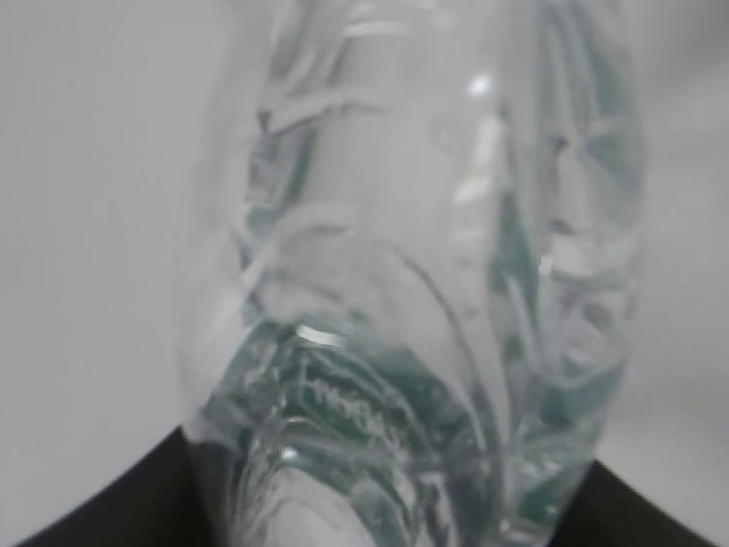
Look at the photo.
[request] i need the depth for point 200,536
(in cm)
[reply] about 8.8 cm
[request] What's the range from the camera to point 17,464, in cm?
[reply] about 30.9 cm
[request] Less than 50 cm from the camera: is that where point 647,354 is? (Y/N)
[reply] Y
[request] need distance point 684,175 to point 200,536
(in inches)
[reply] about 8.4 in
